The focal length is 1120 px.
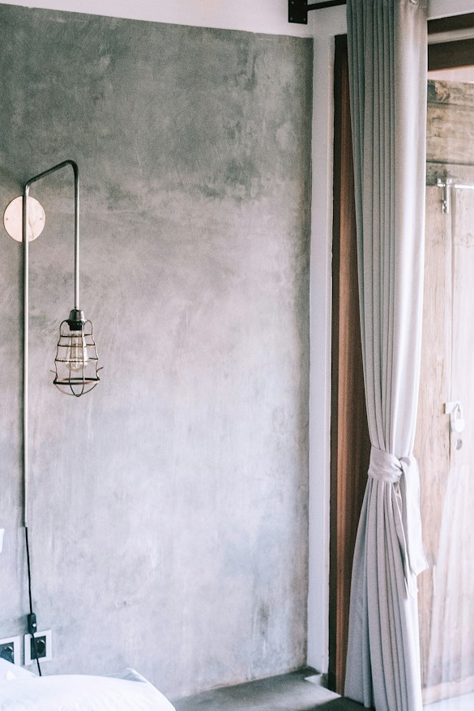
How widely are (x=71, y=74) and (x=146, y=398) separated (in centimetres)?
114

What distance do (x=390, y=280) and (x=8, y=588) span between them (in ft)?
5.28

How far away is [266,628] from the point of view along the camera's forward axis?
429cm

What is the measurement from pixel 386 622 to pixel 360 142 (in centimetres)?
167

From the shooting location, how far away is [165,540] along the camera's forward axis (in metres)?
4.02

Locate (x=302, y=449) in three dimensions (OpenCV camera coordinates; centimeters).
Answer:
(25, 36, 434)

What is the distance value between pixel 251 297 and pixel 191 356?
0.33 m

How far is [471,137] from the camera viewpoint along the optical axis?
12.3 ft

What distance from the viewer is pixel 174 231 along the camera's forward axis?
395 cm

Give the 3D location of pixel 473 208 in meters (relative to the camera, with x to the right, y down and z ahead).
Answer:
(0.81, -0.50, 3.74)

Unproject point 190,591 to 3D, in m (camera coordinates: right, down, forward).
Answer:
(-0.17, 0.83, 4.10)

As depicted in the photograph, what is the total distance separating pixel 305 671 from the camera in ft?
14.3

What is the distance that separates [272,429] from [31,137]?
1.43 m

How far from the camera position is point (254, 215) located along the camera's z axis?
4.14m

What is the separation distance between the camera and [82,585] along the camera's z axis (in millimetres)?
3860

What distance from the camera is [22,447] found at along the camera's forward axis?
370 cm

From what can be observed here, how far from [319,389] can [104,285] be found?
38.5 inches

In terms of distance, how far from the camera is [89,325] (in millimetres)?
3803
